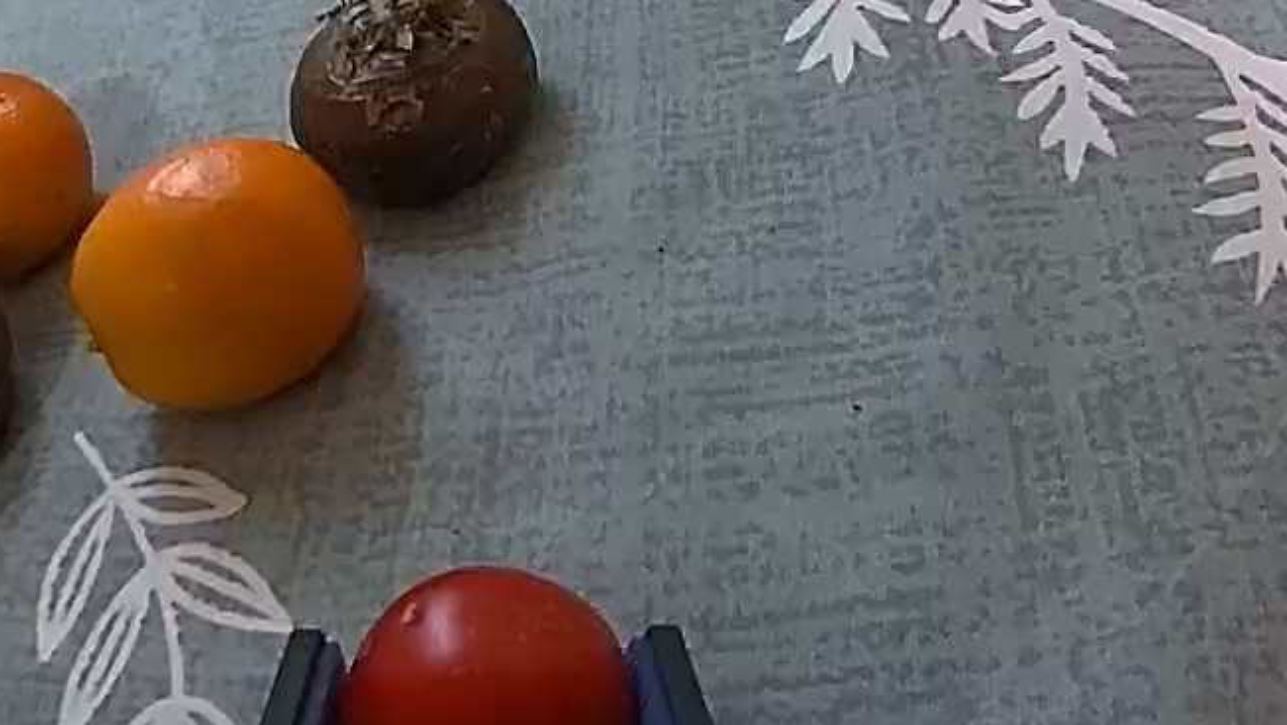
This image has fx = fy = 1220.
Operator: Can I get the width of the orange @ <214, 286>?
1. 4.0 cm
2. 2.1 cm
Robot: 1. 4.0 cm
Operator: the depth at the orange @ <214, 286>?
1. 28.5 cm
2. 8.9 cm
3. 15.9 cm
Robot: 3. 15.9 cm
